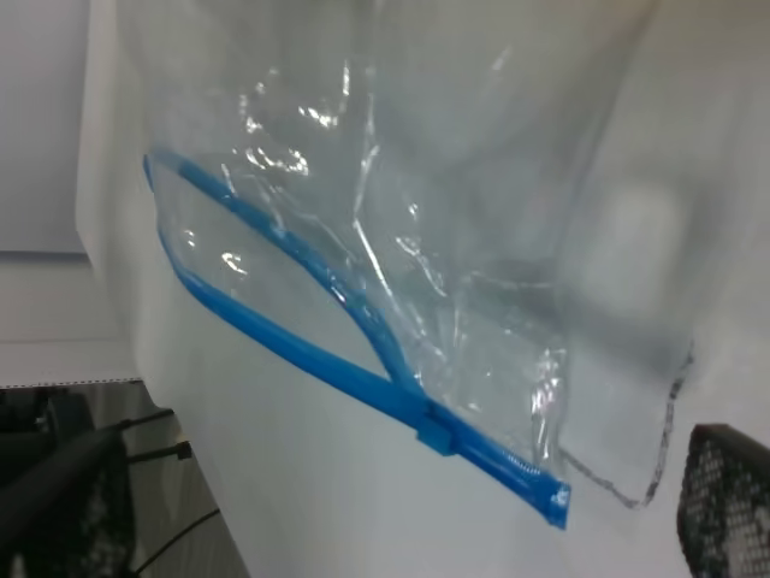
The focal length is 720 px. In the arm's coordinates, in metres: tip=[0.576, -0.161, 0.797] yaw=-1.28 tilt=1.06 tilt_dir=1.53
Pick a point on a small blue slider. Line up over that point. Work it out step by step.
Small blue slider: pixel (436, 432)
Going straight down, the gripper lands at: (728, 409)
Gap right in the picture: about -0.055 m
Gap up in the picture: about -0.013 m
Picture right, in the arm's axes = (cos(yaw), sin(yaw)) = (cos(-1.28), sin(-1.28)) = (0.287, -0.958)
Picture up, in the arm's axes = (-sin(yaw), cos(yaw)) = (0.958, 0.287)
Move = gap right * picture right + gap up * picture up = -0.055 * (0.287, -0.958) + (-0.013) * (0.958, 0.287) = (-0.028, 0.049) m
Target = tip + move = (0.576, -0.161) + (-0.028, 0.049) = (0.548, -0.112) m
Length of the move = sqrt((-0.028)^2 + 0.049^2) = 0.056 m
Already lined up (within 0.02 m)? 0.056 >= 0.02, so no
